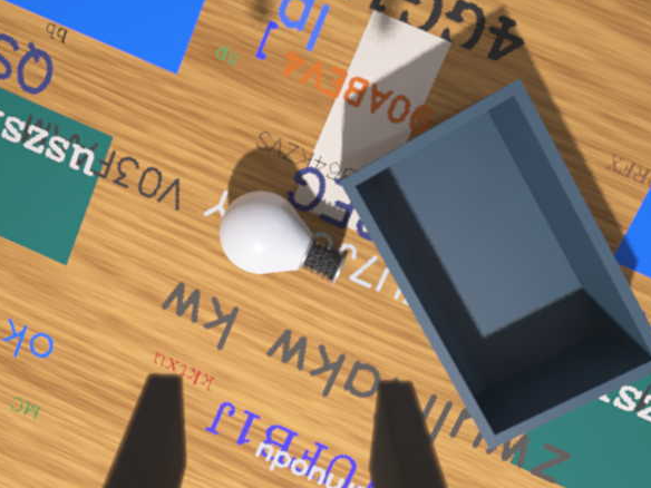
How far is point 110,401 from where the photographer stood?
0.222 meters

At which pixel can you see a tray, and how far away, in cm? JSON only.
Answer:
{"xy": [505, 266], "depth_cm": 20.8}

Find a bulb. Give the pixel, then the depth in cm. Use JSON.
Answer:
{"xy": [274, 238], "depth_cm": 18.4}

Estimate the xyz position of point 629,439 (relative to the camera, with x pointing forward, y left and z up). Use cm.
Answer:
(21.8, -11.6, -7.5)

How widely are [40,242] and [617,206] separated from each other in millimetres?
221

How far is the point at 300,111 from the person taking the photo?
20.6cm

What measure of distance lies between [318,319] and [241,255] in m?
0.047

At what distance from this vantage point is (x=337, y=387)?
219 mm

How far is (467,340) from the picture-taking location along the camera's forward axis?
0.695 ft

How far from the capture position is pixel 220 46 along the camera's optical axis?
204mm

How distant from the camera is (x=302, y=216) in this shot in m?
0.211

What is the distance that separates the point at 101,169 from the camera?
21.1cm

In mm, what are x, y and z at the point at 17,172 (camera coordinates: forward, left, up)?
(212, 123, 29)

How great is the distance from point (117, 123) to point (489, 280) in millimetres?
154

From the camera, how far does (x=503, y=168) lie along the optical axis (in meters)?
0.204

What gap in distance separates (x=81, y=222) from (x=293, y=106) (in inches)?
3.76
